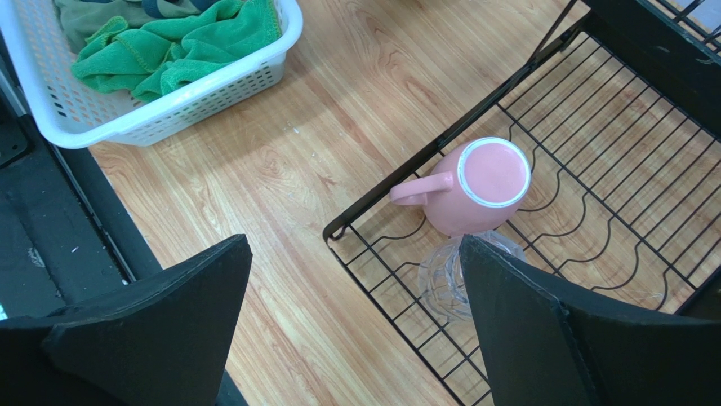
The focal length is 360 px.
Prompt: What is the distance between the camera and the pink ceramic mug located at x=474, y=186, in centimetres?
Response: 28.2 cm

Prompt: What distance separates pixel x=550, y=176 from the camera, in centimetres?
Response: 41.2 cm

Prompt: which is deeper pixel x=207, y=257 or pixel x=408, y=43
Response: Pixel x=408, y=43

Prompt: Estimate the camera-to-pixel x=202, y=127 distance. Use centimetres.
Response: 43.8 cm

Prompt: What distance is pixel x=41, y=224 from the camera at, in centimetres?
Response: 41.0 cm

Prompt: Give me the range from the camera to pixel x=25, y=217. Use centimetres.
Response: 41.1 cm

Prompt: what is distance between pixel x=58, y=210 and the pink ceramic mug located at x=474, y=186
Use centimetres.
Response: 45.4 cm

